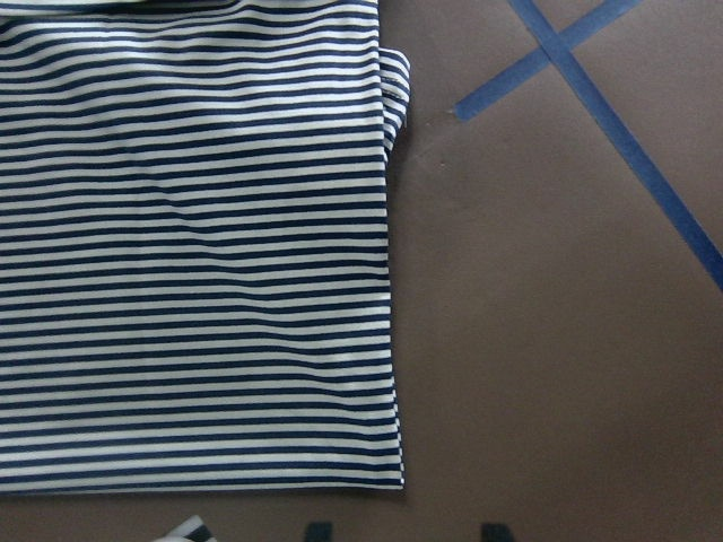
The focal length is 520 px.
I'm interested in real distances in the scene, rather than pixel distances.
| point-to-point distance the point at 455,191–the point at 576,164 | 5.9 cm |
| lens-to-point at 576,164 distance | 24.8 cm |
| Distance (the point at 115,424, the point at 635,245) | 25.0 cm |
| camera depth of the point at 110,425 | 23.0 cm |
| 3D distance between the point at 110,425 and the point at 6,210 | 10.9 cm |
| the point at 115,424 observed depth | 23.0 cm |
| the point at 581,300 depth (from camera) | 24.2 cm |
